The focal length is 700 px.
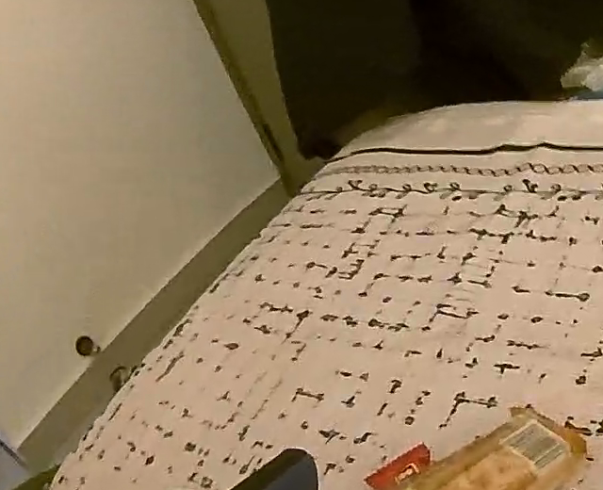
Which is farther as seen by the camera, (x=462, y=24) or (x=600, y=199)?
(x=462, y=24)

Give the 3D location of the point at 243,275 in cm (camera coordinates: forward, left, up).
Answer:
(56.2, 4.7, -2.4)

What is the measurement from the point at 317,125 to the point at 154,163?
917 mm

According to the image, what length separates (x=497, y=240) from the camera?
434mm

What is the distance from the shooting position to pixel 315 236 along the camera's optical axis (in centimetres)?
55.5

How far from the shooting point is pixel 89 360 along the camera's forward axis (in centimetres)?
146.6

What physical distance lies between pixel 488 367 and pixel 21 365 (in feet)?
4.108

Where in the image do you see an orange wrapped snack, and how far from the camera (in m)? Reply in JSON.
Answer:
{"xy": [482, 487], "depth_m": 0.271}

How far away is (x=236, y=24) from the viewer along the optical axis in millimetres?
1576

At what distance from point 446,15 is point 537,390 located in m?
0.350

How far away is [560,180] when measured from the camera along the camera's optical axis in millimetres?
454

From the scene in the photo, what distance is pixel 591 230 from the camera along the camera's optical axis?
1.307 ft

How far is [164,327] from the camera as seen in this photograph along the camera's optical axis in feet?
5.144

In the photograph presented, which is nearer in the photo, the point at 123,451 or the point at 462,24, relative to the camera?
the point at 123,451

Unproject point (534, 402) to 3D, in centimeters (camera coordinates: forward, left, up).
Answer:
(32.6, -11.3, -7.8)

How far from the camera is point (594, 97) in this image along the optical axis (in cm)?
53.9

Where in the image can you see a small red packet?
(399, 472)

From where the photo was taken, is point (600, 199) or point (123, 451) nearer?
point (600, 199)

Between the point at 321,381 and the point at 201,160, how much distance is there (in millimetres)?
1287
